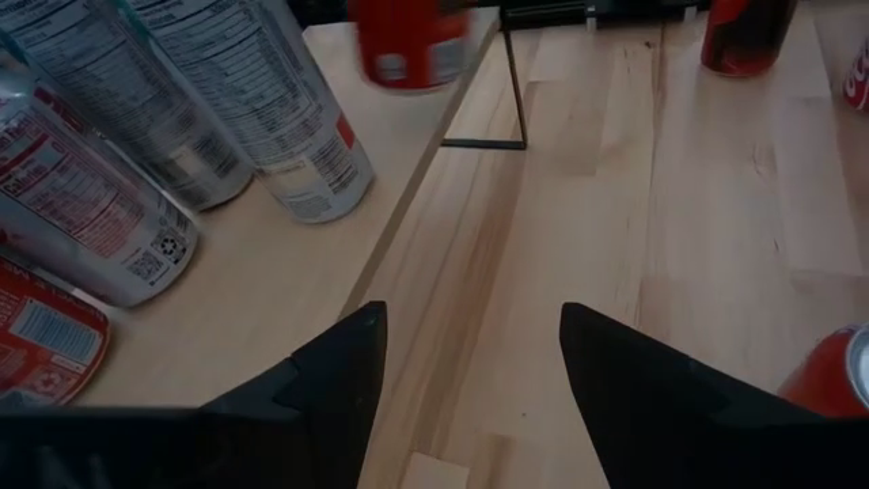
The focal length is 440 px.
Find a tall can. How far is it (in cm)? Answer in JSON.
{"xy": [231, 41], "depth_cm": 16.4}
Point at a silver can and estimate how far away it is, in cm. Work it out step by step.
Location: (91, 223)
Edges: (16, 252), (110, 151)
Size in the image = √((110 − 16)² + (252 − 151)²) = 138 px
Real size ≈ 5.8 cm
Distance from the camera = focal length × real size / size in the image = 440 × 5.8 / 138 = 18.5 cm
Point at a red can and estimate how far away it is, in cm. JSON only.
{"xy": [750, 22], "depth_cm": 38.4}
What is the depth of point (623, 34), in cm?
52.2
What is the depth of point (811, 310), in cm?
28.6
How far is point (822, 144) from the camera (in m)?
0.36
